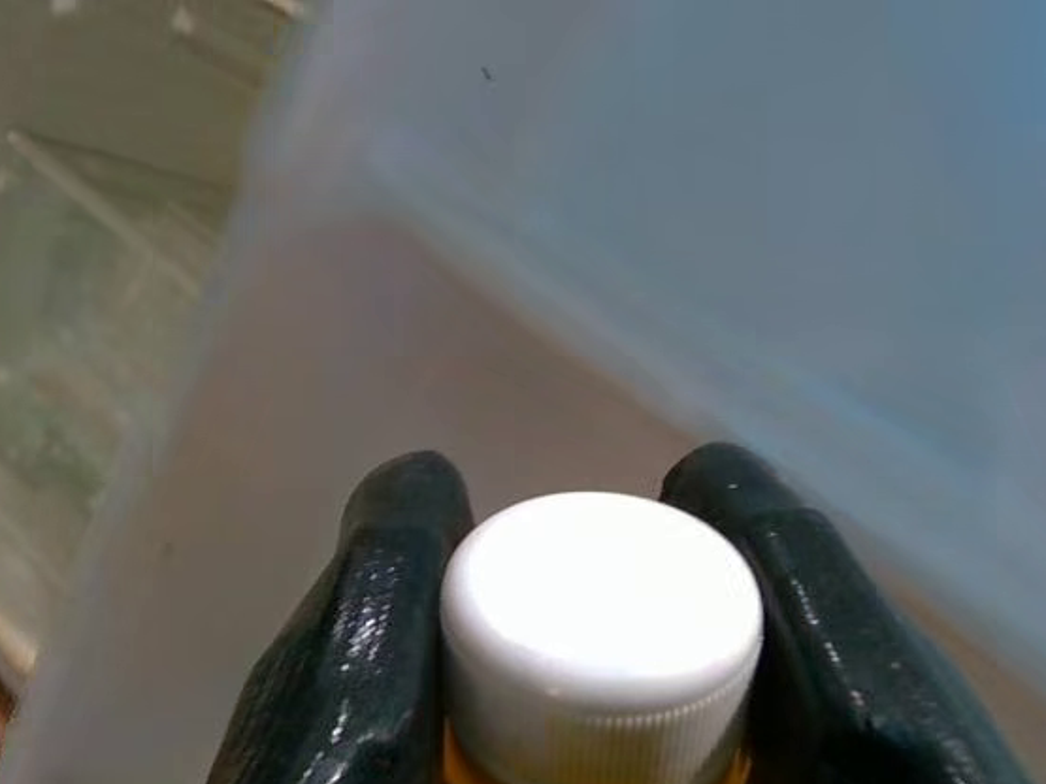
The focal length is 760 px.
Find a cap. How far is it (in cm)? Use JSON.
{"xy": [604, 611], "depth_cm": 6.3}
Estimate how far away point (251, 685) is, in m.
0.060
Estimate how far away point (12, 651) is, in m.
0.469
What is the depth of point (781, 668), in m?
0.063
